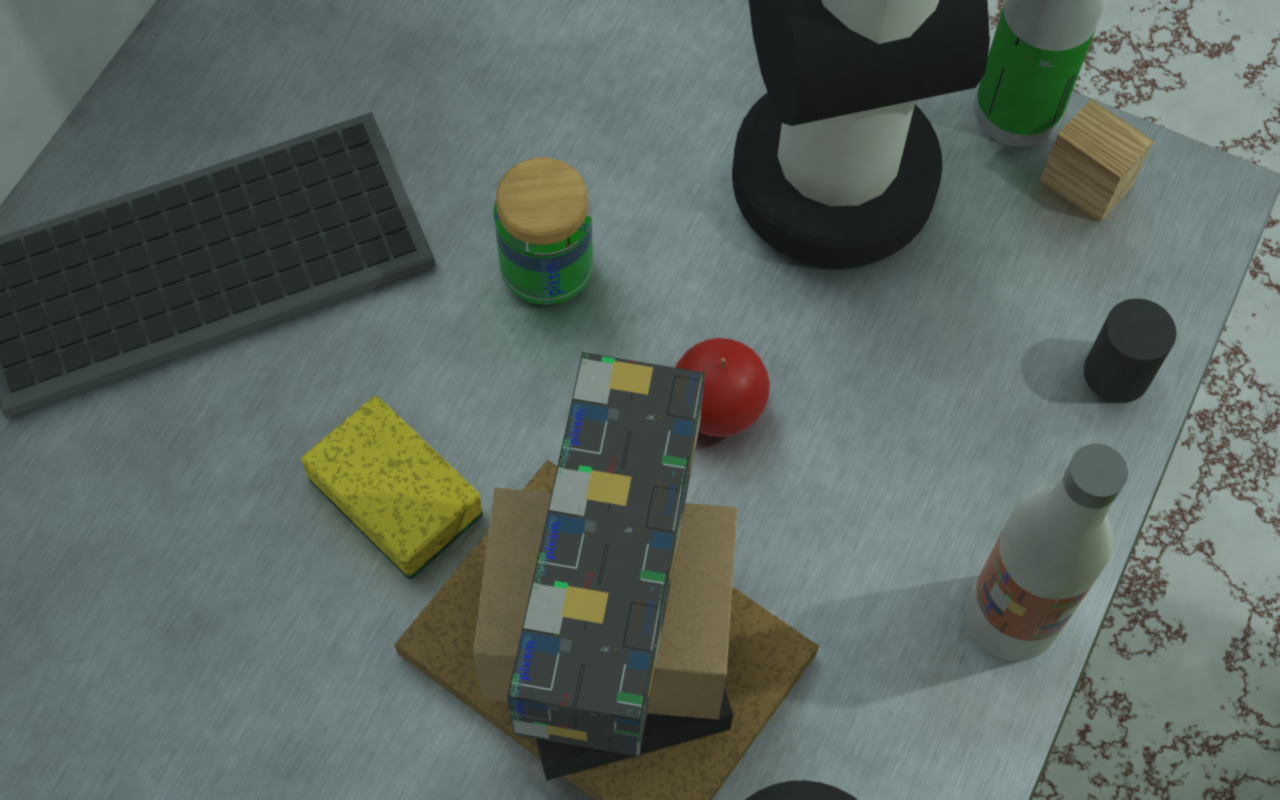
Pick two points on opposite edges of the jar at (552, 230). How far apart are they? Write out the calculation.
True size ~ 6.1 cm
Edges: (496, 232), (591, 229)
Size in the image = sqrt((591 - 496)**2 + (232 - 229)**2) = 95 px
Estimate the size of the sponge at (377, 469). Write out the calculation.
True size ~ 10.5 cm
Edges: (336, 428), (451, 543)
Size in the image = sqrt((451 - 336)**2 + (543 - 428)**2) = 163 px
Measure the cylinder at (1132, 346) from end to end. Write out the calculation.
True size ~ 7.4 cm
Edges: (1106, 399), (1154, 302)
Size in the image = sqrt((1154 - 1106)**2 + (399 - 302)**2) = 108 px
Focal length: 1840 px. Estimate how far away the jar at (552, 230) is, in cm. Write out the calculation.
Depth = focal length * true size / size in the image = 1840 * 6.1 / 95 = 118.1 cm
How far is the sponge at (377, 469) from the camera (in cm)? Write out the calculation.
Depth = focal length * true size / size in the image = 1840 * 10.5 / 163 = 118.5 cm
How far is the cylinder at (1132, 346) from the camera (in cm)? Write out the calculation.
Depth = focal length * true size / size in the image = 1840 * 7.4 / 108 = 126.1 cm
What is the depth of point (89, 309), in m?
1.231
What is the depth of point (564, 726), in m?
0.948
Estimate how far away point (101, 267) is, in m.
1.245
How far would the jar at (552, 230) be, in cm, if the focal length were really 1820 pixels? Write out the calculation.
Depth = focal length * true size / size in the image = 1820 * 6.1 / 95 = 116.9 cm
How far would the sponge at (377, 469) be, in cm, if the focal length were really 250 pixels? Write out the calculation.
Depth = focal length * true size / size in the image = 250 * 10.5 / 163 = 16.1 cm
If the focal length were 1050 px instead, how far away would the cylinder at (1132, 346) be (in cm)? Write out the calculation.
Depth = focal length * true size / size in the image = 1050 * 7.4 / 108 = 71.9 cm
